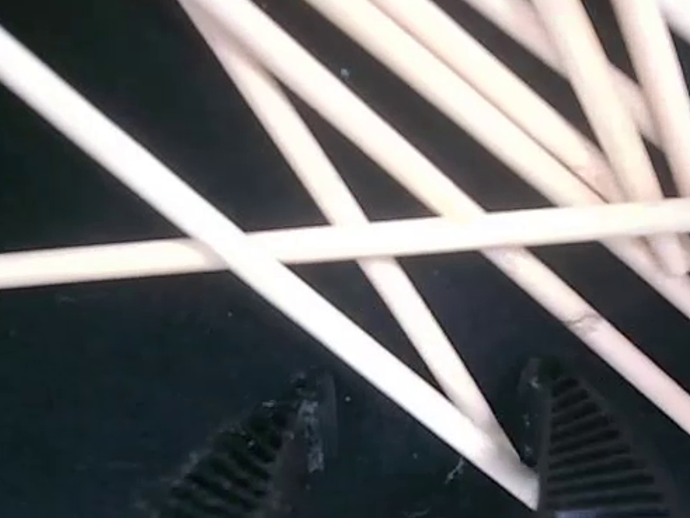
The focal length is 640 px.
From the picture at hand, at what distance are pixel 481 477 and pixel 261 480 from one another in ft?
0.179

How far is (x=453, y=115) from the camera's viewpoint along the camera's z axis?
0.102 m

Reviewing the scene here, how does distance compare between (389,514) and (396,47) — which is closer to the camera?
(396,47)

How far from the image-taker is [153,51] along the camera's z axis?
100 mm

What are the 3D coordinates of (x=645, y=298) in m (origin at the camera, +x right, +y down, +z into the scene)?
(0.056, 0.007, 0.116)

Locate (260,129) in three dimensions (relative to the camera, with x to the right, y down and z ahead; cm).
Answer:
(-1.4, -2.1, 10.5)

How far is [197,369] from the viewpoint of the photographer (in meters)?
0.119

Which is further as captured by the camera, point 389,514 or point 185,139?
point 389,514

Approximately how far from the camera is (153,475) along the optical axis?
0.417 feet

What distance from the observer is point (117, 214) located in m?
0.108

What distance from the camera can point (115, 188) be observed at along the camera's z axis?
107 millimetres

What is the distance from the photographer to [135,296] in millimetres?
114

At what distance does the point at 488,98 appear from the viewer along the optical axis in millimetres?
101

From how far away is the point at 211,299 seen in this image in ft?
0.376

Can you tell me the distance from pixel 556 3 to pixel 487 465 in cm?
8.4

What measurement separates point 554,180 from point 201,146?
0.190 feet

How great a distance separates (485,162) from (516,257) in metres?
0.018

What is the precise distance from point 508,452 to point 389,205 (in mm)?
56

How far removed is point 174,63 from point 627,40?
7.0 cm

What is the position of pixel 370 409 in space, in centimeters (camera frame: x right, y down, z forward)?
(0.5, 2.9, 12.4)
